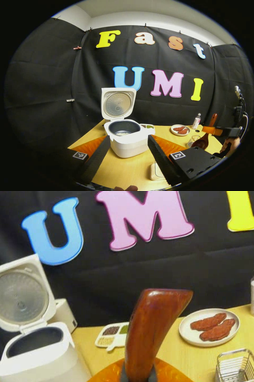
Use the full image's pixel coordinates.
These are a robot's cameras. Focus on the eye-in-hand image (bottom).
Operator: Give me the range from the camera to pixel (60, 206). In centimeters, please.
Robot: 71 cm.
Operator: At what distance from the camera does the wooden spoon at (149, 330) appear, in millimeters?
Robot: 98 mm.
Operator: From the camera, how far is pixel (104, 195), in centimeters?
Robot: 68 cm.
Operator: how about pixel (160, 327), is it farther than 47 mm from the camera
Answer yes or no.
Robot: Yes.
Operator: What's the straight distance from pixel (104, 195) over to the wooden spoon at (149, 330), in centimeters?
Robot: 75 cm.
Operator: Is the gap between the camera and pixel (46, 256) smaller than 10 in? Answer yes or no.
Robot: No.
